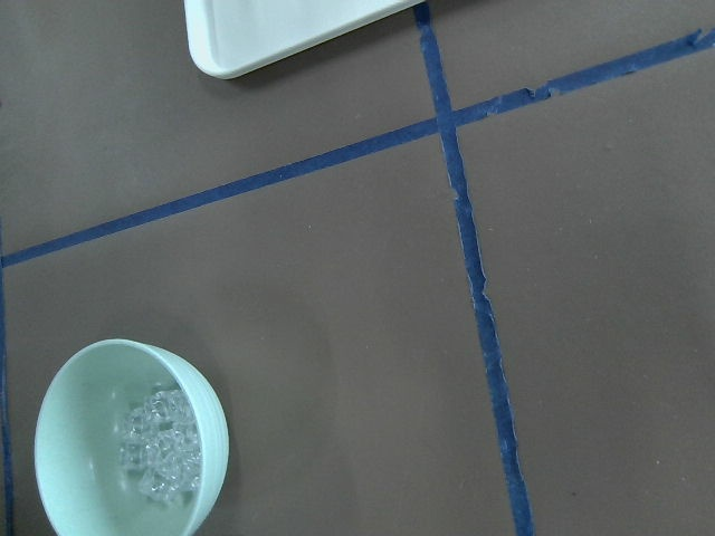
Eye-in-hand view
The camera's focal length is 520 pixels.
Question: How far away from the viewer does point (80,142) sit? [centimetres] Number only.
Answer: 42.6

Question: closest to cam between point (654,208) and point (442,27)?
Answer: point (654,208)

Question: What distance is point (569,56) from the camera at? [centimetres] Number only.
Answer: 28.5

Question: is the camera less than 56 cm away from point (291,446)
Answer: yep

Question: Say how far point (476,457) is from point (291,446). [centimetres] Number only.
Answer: 11.6

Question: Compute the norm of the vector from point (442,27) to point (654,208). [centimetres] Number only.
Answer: 16.1

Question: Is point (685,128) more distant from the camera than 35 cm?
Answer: nope

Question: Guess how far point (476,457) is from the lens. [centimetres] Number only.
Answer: 28.4

